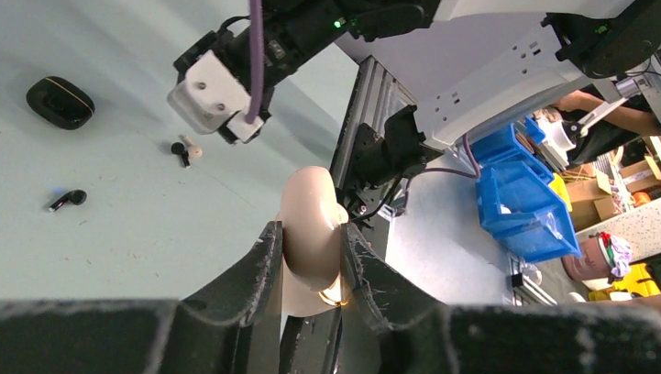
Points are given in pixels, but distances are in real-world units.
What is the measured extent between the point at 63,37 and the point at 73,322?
0.502 meters

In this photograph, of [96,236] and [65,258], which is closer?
[65,258]

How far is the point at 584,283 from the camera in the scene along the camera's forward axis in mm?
3232

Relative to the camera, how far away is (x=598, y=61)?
395 millimetres

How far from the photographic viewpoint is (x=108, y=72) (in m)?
0.436

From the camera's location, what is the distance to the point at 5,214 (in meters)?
0.325

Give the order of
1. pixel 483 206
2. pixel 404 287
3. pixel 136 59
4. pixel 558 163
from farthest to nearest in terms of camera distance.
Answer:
pixel 558 163 > pixel 483 206 > pixel 136 59 > pixel 404 287

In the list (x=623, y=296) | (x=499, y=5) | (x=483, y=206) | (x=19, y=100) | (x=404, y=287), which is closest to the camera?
(x=404, y=287)

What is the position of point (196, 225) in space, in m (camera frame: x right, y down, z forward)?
(-0.150, 0.043, 0.438)

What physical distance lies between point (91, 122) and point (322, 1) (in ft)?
0.889

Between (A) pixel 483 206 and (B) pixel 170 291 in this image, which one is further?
(A) pixel 483 206

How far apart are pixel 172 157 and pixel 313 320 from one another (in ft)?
0.850

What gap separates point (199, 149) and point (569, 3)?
40.3cm

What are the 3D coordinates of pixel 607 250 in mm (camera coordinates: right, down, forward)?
(2189, 504, 3159)

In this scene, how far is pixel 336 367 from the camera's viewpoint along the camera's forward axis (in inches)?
18.99

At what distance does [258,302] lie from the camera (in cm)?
8.0

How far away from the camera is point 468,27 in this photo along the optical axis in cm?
75.6

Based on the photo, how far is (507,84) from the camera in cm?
46.3

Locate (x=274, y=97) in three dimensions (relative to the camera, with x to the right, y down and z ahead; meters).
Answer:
(-0.087, -0.138, 0.605)

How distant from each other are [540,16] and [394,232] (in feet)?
1.548

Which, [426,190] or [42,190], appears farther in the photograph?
[426,190]

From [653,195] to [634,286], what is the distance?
857mm

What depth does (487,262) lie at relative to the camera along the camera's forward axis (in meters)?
0.843
